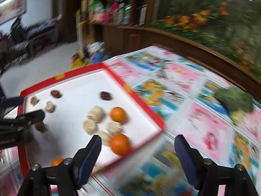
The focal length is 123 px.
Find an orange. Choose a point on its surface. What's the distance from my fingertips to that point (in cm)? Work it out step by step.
Where the fingertips would meet: at (138, 139), depth ≈ 12.9 cm
Orange: at (119, 144), depth ≈ 16.8 cm
Forward = object depth - fingertip depth = 16.8 - 12.9 = 3.9 cm
Right of the fingertips ≈ -2.6 cm
Down from the fingertips ≈ 1.9 cm
Straight-line distance = √(forward² + right² + down²) = √(3.9² + (-2.6)² + 1.9²) = 5.1 cm
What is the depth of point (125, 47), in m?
1.33
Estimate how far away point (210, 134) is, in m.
0.23
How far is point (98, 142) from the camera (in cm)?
10.2
